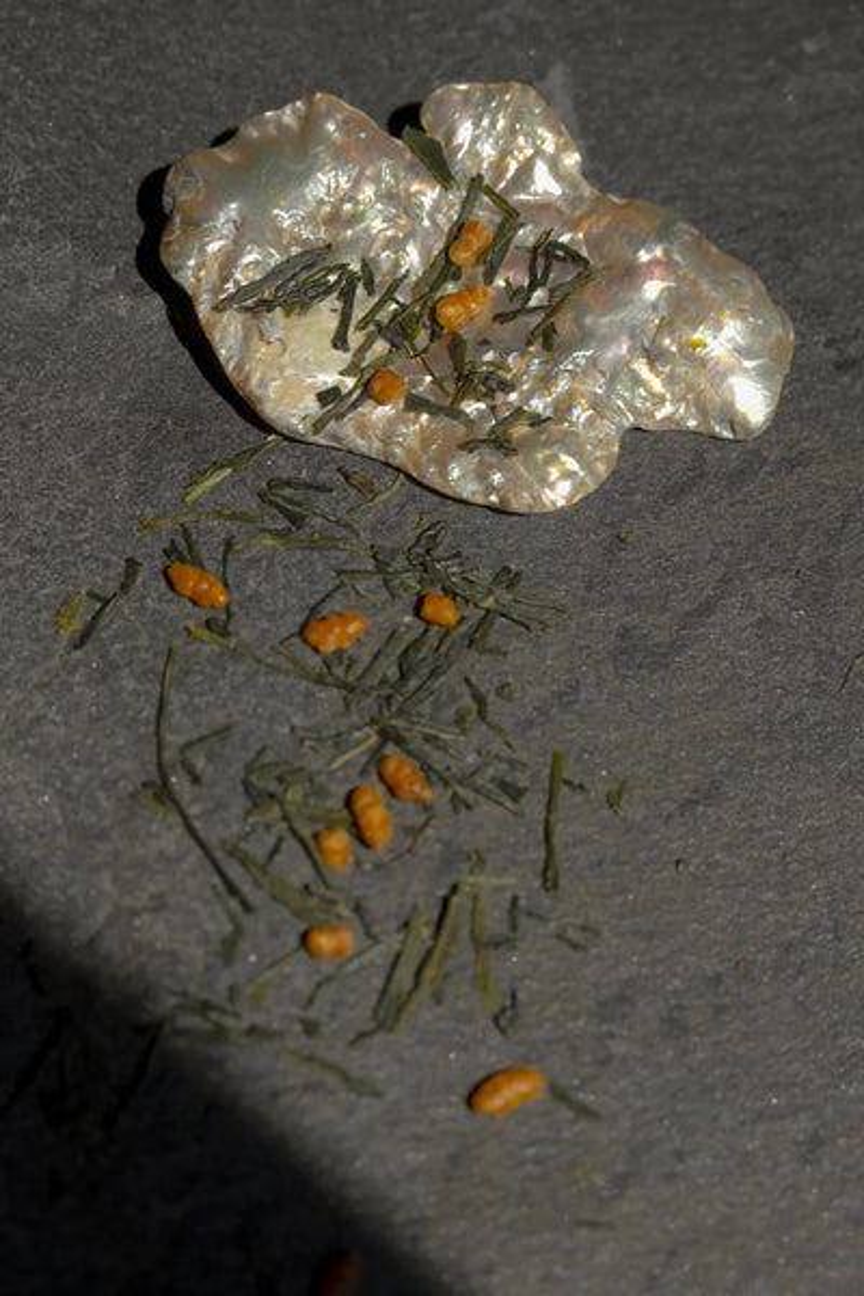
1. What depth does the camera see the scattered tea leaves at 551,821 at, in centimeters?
23.3cm
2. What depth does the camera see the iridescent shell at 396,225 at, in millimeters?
256mm
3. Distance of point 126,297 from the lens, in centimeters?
26.3cm
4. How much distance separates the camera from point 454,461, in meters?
0.250m
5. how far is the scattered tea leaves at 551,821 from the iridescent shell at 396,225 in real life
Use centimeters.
6.1cm
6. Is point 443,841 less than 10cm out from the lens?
no
